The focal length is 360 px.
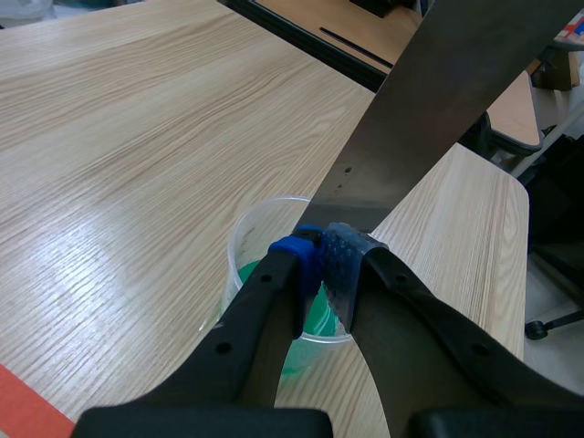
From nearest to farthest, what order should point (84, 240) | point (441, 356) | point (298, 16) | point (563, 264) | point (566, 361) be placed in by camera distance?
1. point (441, 356)
2. point (84, 240)
3. point (298, 16)
4. point (566, 361)
5. point (563, 264)

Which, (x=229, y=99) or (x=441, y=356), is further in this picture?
(x=229, y=99)

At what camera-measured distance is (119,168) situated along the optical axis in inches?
12.05

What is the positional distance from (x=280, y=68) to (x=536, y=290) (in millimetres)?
1528

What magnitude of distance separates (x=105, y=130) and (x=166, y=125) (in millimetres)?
56

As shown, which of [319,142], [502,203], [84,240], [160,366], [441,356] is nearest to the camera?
[441,356]

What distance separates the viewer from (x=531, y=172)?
61.26 inches

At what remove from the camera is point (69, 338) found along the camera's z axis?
213 mm

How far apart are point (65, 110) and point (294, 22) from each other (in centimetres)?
41.6

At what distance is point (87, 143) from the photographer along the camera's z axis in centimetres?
31.2

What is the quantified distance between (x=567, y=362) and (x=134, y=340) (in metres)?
1.59

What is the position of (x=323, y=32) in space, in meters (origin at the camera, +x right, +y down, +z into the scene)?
(0.049, -0.337, 0.618)

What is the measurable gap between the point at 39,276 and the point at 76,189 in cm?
8.0

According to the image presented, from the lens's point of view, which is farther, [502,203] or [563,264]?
[563,264]

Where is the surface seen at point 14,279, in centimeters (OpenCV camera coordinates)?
(-17.8, 3.4, 22.5)

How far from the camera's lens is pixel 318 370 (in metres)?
0.25

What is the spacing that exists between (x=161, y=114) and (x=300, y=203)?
225 millimetres

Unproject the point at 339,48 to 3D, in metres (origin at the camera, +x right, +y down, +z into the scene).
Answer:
(0.074, -0.294, 0.589)

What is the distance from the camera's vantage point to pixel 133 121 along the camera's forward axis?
1.140ft

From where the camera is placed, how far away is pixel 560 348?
133.0 centimetres

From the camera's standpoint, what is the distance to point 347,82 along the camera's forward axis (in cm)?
53.5

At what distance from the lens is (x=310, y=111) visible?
17.93 inches
